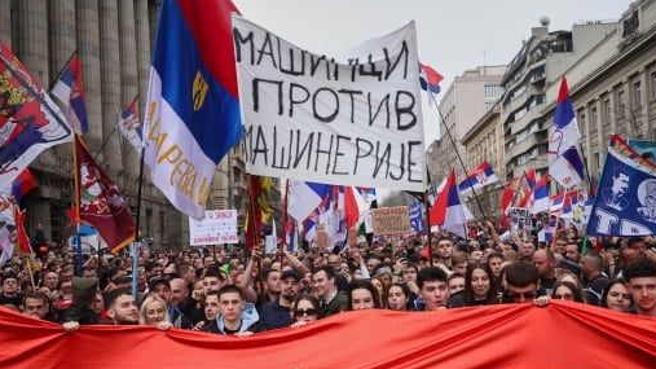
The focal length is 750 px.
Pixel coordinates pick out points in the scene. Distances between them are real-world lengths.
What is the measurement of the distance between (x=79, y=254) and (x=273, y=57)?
5191 mm

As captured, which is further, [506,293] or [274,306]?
[274,306]

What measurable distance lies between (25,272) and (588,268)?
1177 cm

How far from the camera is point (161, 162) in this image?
6.32m

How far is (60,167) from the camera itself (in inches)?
1316

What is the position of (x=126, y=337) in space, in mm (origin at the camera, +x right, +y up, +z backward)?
(-1386, -1048, -5105)

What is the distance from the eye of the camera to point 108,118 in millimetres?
42829

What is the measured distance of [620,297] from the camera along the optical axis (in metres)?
5.28

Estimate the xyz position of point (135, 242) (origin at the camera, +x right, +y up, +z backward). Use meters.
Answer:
(-1.72, -0.52, -6.63)

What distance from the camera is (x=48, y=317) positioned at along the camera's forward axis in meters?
8.01

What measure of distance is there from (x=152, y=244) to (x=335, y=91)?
3927 cm

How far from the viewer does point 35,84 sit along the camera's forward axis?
738cm

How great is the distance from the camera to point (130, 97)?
1843 inches

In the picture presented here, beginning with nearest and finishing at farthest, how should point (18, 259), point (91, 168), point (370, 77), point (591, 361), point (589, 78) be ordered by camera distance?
point (591, 361), point (370, 77), point (91, 168), point (18, 259), point (589, 78)

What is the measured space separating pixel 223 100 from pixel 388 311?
290cm

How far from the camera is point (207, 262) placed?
1540 cm

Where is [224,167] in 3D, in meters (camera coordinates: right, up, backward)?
(-10.37, 1.68, -74.75)

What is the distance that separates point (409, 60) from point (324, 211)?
1420 cm

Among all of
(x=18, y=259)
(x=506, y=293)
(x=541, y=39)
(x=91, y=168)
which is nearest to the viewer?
(x=506, y=293)

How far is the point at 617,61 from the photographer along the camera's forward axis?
49466mm

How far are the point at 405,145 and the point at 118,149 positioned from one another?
124ft

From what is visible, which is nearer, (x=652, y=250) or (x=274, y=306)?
(x=652, y=250)

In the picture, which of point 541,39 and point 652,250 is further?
point 541,39
